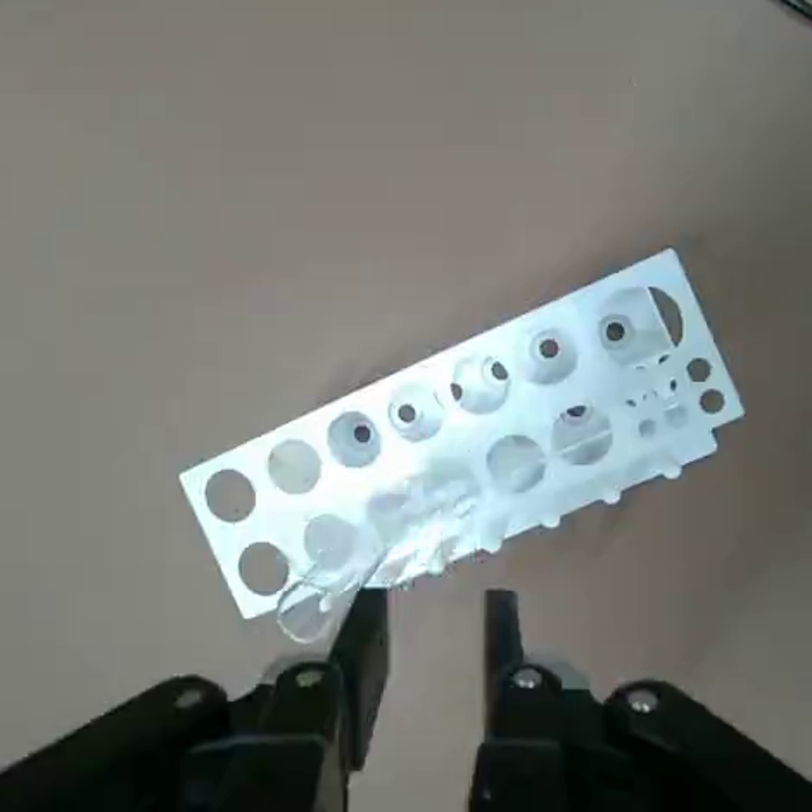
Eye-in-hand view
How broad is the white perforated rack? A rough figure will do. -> 8 cm.
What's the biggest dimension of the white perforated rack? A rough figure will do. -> 22 cm.
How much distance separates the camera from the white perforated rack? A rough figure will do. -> 26 cm.
